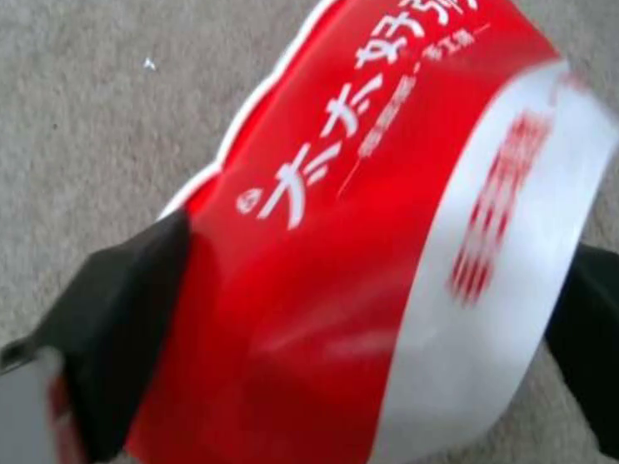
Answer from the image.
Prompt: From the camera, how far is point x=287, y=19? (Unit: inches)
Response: 7.4

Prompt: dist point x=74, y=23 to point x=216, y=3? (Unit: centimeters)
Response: 5.8

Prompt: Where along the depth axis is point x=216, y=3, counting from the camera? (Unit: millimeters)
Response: 181

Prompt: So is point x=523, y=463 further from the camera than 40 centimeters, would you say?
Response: no

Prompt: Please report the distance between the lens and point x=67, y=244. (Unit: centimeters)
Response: 13.8

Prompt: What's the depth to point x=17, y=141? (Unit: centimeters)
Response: 14.4

